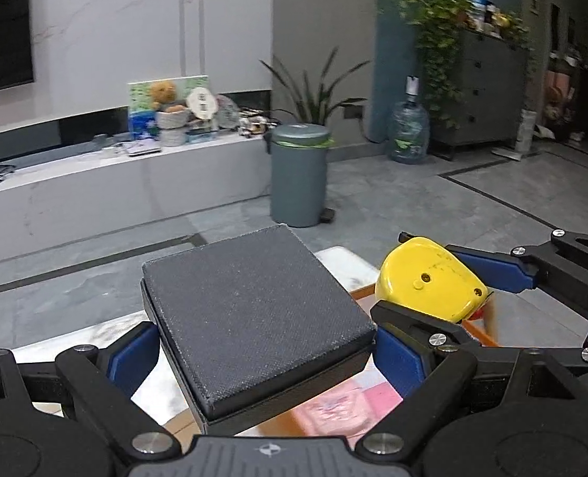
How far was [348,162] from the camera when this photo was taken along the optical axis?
2.486 m

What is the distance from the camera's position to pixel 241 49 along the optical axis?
180.7 cm

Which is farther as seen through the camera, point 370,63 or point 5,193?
point 370,63

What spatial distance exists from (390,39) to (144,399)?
2.528m

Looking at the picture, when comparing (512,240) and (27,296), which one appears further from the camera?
(512,240)

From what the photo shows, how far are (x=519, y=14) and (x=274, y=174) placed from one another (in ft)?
11.147

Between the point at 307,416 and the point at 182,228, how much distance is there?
1.379m

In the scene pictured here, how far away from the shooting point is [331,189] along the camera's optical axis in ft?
6.765

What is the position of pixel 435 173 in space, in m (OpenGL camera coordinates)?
(0.912, 0.413, -2.405)

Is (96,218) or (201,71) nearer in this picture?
(96,218)

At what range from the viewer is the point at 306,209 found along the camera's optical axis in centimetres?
164.9

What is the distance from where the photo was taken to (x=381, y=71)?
2.374 m

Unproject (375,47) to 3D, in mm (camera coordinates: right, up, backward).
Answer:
(531, 1203, -2268)

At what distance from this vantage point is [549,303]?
1.225m

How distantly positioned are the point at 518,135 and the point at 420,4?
1688 mm

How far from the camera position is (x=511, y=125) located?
3023 mm

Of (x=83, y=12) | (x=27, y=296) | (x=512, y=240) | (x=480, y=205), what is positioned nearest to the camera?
(x=27, y=296)

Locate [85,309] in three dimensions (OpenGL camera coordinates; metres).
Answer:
(-0.660, -0.229, -1.120)

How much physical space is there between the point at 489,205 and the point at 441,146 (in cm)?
95.6

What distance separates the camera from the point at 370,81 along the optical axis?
2.362 m

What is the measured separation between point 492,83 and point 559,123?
2207 mm

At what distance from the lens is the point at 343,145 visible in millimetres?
2468

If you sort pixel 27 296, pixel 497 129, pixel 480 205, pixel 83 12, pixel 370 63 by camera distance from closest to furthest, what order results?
1. pixel 27 296
2. pixel 83 12
3. pixel 480 205
4. pixel 370 63
5. pixel 497 129
